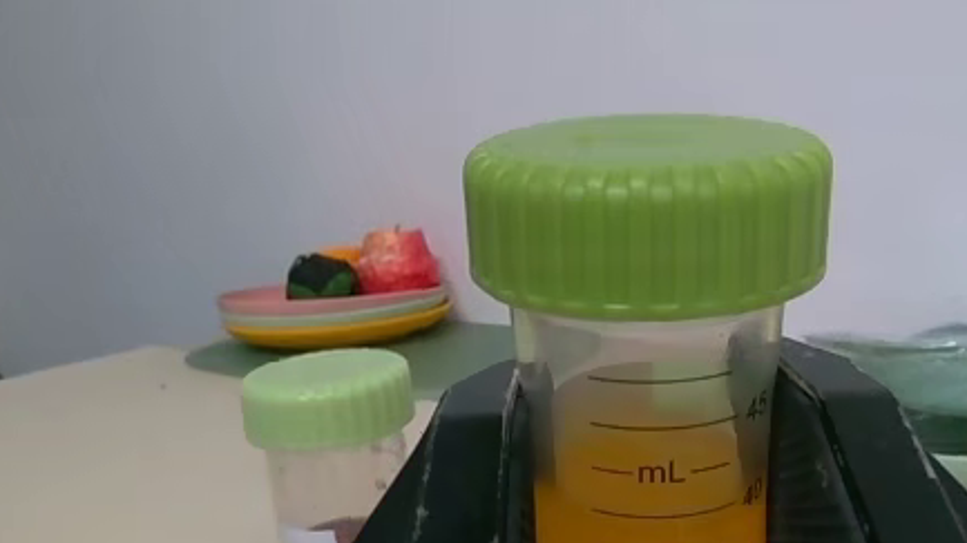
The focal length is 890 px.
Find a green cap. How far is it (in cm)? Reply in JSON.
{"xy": [633, 215], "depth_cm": 6.8}
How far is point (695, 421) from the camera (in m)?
0.08
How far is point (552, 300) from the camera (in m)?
0.07
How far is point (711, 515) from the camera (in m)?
0.08
